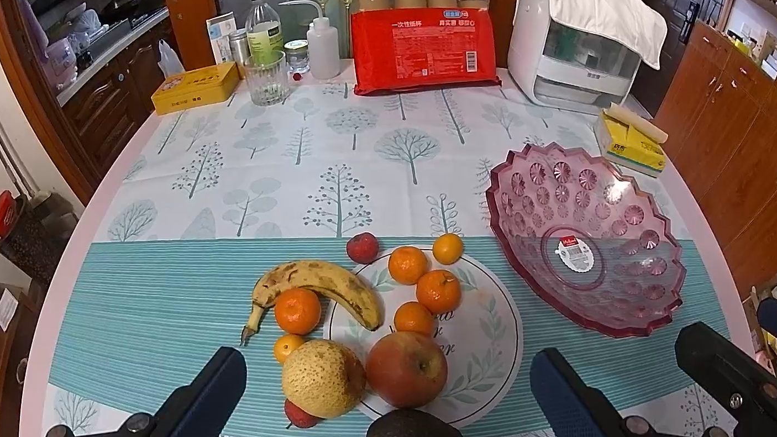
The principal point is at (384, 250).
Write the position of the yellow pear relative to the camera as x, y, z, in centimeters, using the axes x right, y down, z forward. [-4.5, 9.2, 23.6]
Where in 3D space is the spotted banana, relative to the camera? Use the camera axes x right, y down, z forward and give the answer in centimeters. [-6.3, 3.1, 33.2]
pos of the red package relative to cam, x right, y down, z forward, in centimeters [7.0, -36.9, 51.7]
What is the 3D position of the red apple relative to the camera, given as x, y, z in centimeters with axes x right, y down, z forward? [1.8, 8.9, 25.4]
